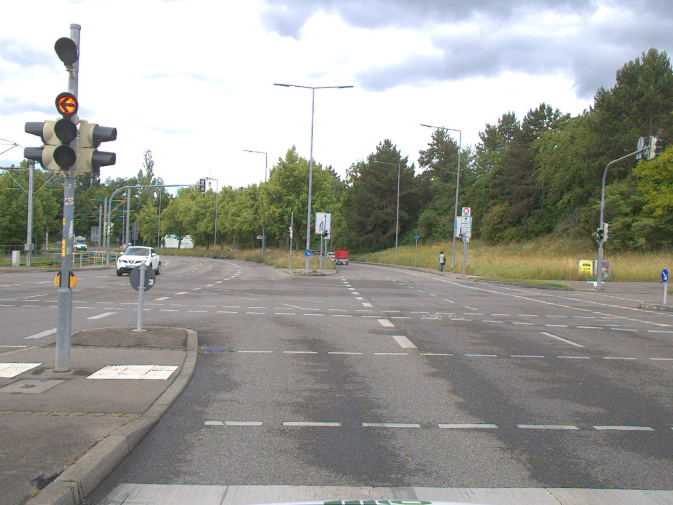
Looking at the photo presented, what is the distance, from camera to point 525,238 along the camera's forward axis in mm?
67440

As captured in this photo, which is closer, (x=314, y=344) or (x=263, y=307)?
(x=314, y=344)

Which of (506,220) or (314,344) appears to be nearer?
(314,344)

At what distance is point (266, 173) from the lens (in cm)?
7254

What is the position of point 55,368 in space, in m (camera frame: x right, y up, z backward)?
(-3.44, -1.34, -8.34)

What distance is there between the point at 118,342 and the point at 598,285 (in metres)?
28.4

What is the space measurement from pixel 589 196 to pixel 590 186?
5815 millimetres

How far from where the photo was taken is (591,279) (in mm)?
37884

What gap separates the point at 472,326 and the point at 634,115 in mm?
45075

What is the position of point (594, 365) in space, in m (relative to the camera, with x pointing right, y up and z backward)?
(3.55, -1.48, -9.32)

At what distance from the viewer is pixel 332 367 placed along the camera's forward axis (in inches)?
352

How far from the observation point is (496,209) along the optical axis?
71207 millimetres

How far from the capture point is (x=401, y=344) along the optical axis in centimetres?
1110

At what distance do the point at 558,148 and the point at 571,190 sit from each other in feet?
28.8

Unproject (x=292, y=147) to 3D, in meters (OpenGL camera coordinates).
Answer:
(-4.15, 9.38, -63.49)

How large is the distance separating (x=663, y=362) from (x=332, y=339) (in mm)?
5079

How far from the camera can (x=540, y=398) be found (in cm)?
718

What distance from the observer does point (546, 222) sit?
68753 mm

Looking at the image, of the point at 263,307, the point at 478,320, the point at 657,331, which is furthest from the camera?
the point at 263,307

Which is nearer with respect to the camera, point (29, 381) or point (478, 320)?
point (29, 381)

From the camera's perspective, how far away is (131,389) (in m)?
7.12

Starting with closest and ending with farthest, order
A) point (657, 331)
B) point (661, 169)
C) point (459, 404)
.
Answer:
1. point (459, 404)
2. point (657, 331)
3. point (661, 169)

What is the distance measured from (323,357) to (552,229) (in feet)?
195
